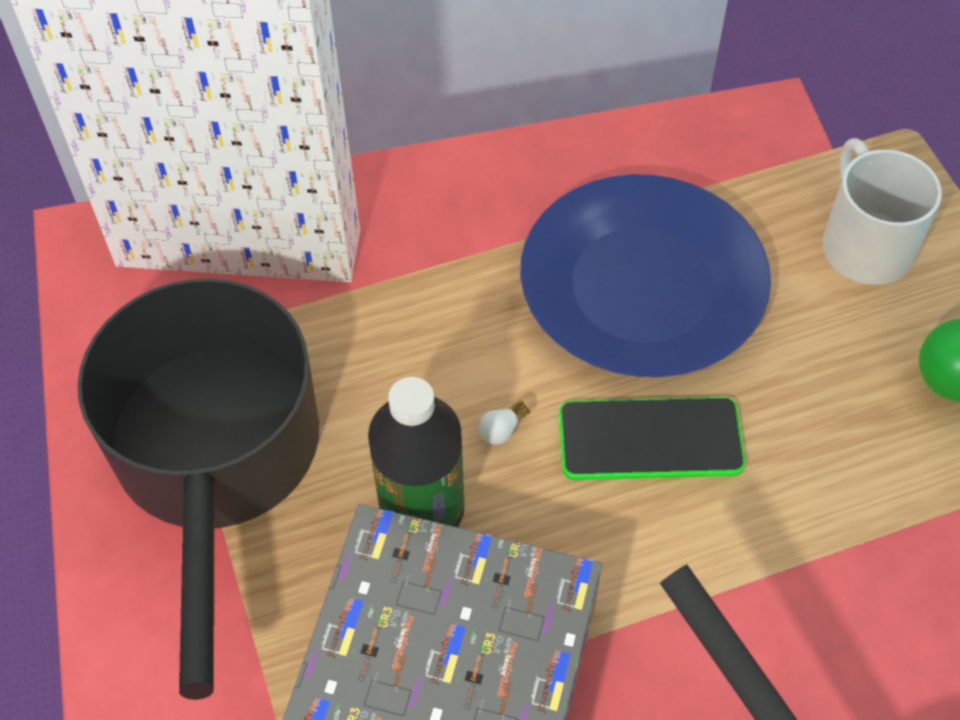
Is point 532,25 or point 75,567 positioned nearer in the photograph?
point 75,567

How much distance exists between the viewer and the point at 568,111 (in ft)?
5.167

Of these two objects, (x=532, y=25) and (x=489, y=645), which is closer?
(x=489, y=645)

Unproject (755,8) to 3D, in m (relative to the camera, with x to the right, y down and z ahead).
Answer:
(0.448, -0.571, 2.222)

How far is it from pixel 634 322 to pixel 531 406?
11.7cm

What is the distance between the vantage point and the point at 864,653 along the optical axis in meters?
0.989

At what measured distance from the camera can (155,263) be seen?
3.834 ft

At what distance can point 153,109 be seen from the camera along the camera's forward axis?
100.2 cm

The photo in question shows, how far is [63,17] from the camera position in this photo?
93.0 cm

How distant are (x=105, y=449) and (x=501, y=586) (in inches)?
11.77

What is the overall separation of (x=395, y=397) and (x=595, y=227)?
34.7 centimetres

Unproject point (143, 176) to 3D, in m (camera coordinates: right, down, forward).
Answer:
(-0.263, -0.143, 1.069)

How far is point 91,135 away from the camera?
40.66 inches

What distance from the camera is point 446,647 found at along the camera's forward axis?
0.913 metres

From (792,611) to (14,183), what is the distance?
1.457m

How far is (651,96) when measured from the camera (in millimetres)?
1585

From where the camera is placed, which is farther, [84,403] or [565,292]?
[565,292]
